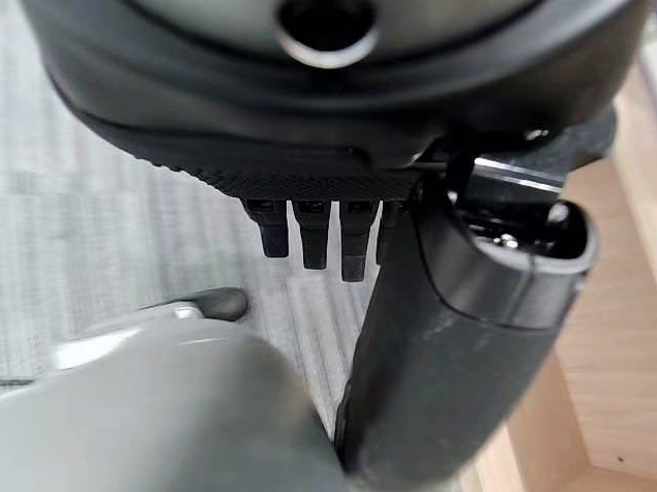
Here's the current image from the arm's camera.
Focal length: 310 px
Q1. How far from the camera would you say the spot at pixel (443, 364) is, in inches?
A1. About 2.3 in from the camera.

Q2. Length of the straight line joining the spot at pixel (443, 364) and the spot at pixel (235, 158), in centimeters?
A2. Around 5.6 cm, point to point.

